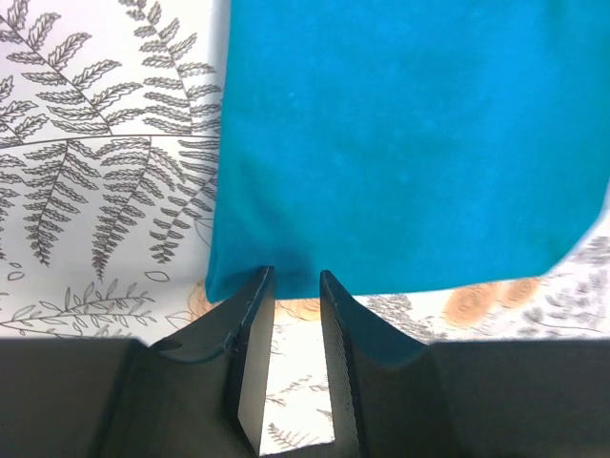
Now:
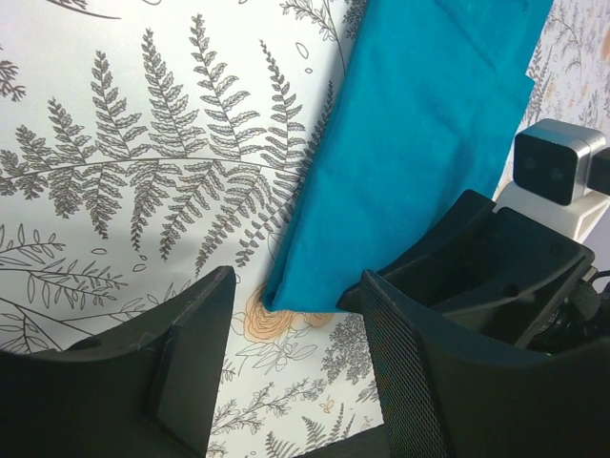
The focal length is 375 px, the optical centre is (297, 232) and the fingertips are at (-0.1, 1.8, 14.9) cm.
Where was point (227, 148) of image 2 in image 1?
[82, 121]
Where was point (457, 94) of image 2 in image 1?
out of view
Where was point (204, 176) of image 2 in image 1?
[61, 163]
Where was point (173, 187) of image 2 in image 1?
[20, 182]
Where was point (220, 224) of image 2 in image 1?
[112, 218]
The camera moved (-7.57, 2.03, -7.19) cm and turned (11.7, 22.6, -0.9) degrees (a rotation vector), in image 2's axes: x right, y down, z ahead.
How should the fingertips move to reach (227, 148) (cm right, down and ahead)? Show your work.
Match in image 1: (82, 121)
Lens distortion: small
With the camera's turn undone = (82, 121) rotated by (-11.7, -22.6, 0.9) degrees = (-166, 168)
Disparity in x = -166 − 227 = -393 px
Pixels from centre = -166 − 297 = -463 px
Depth = (focal length × move right − pixels from centre × move ahead) / disparity = (375 × (-7.57) − (-463) × (-7.19)) / (-393) = (-2838.75 − 3328.97) / (-393) = -6167.72 / (-393) = 15.7 cm
Right of the camera = (x − centre x) × depth / focal length = (227 − 297) × 15.7 / 375 = -2.9 cm
Down from the camera = (y − centre y) × depth / focal length = (148 − 232) × 15.7 / 375 = -3.5 cm
From the fingertips = (right, down, depth) − fingertips = (-2.9, -3.5, 15.7) − (-0.1, 1.8, 14.9) = (-2.8, -5.3, 0.8) cm
Between the fingers? no
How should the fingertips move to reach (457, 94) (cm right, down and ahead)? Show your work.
Match in image 1: out of view, so can't triangulate
Depth ≈ 22.6 cm
Right of the camera = (x − centre x) × depth / focal length = (457 − 297) × 22.6 / 375 = 9.6 cm
Down from the camera = (y − centre y) × depth / focal length = (94 − 232) × 22.6 / 375 = -8.3 cm
From the fingertips = (right, down, depth) − fingertips = (9.6, -8.3, 22.6) − (-0.1, 1.8, 14.9) = (9.7, -10.1, 7.7) cm
Between the fingers? no
